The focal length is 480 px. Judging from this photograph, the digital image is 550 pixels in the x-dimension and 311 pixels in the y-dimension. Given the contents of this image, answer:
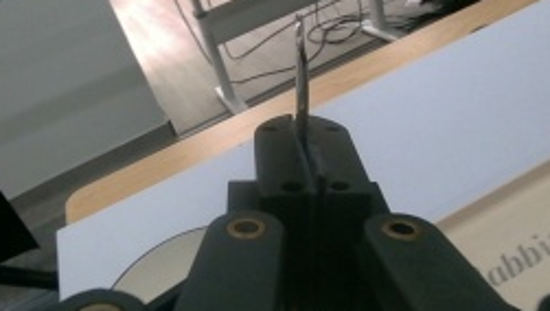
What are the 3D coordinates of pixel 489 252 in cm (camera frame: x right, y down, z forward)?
(13.9, 6.3, 30.8)

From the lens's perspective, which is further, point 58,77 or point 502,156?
point 58,77

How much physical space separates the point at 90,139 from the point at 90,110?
0.116m

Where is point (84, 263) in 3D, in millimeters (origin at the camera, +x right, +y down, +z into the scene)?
(-166, 94, 407)

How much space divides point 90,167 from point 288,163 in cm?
190.6

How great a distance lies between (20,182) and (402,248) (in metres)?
1.961

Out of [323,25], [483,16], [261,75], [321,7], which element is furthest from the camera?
[321,7]

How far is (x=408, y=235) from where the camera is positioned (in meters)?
0.078

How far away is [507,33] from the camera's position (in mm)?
541

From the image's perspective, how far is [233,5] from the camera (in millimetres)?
1905

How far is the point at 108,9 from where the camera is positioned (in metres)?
1.660

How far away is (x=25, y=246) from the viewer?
130.3 centimetres

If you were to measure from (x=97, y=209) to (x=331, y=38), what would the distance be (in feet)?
6.588

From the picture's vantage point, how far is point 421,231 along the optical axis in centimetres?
7.7

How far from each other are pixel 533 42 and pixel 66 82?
5.157 feet

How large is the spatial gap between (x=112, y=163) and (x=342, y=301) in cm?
191.6

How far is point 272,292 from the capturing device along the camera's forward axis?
6.3 cm

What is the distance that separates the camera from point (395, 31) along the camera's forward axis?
7.028 ft

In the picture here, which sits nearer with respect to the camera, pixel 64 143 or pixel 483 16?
pixel 483 16

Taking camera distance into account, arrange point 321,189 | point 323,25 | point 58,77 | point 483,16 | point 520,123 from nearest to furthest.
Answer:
point 321,189
point 520,123
point 483,16
point 58,77
point 323,25

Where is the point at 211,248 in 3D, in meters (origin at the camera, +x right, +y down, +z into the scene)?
(-0.010, 0.014, 0.073)

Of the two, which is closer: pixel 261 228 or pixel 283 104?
pixel 261 228

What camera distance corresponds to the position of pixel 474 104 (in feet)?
1.470
